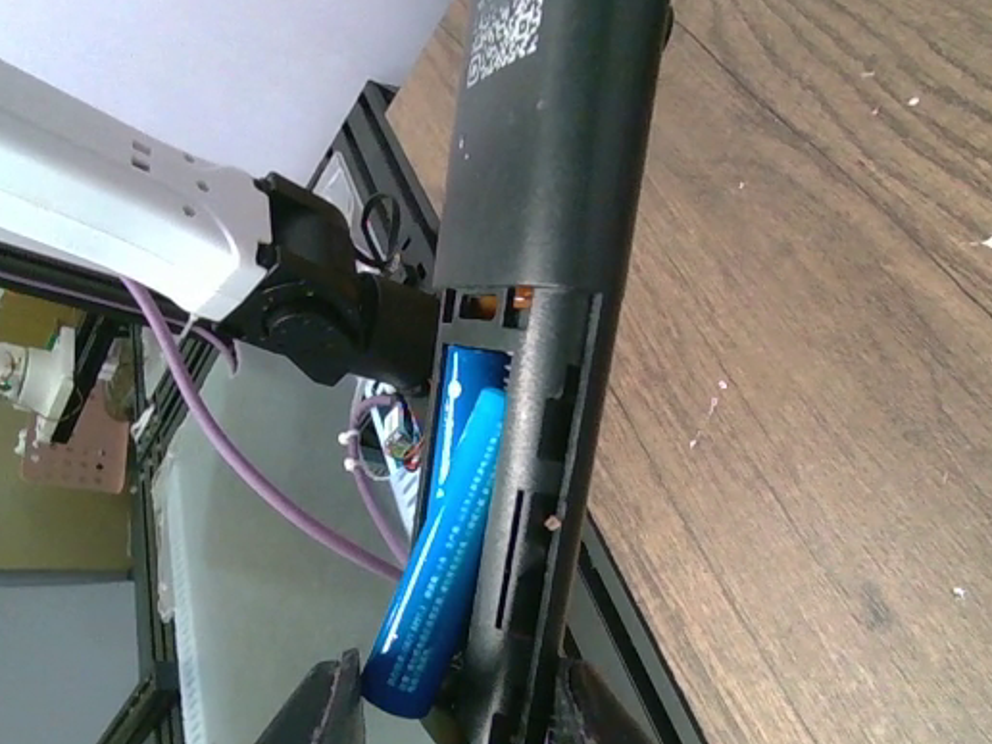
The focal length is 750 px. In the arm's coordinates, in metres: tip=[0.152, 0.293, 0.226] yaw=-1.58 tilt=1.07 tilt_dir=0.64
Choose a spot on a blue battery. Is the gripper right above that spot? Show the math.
Blue battery: at (423, 627)
Spot straight below the gripper: (489, 705)
Error right in the picture ~ -0.003 m
Error up in the picture ~ 0.009 m
Picture right, in the arm's axes = (cos(yaw), sin(yaw)) = (cos(-1.58), sin(-1.58)) = (-0.009, -1.000)
Picture up, in the arm's axes = (-sin(yaw), cos(yaw)) = (1.000, -0.009)
Move = error right * picture right + error up * picture up = -0.003 * (-0.009, -1.000) + 0.009 * (1.000, -0.009) = (0.009, 0.003) m
New position = tip + move = (0.152, 0.293) + (0.009, 0.003) = (0.161, 0.296) m
Length of the move = sqrt(0.009**2 + 0.003**2) = 0.009 m
Lined up (within 0.02 m)? 0.009 < 0.02, so yes
